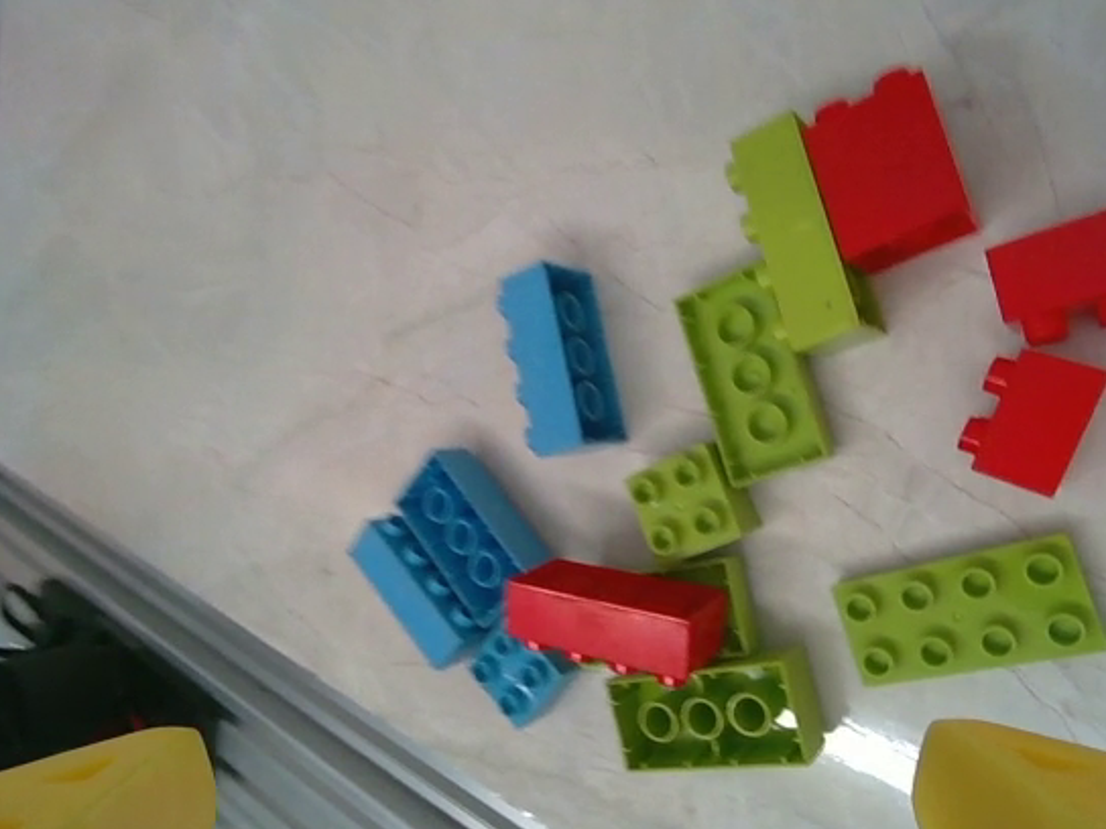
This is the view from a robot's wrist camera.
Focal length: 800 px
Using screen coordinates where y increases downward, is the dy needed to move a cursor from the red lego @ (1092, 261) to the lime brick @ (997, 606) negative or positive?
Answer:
Positive
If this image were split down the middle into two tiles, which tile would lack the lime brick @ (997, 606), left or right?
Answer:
Left
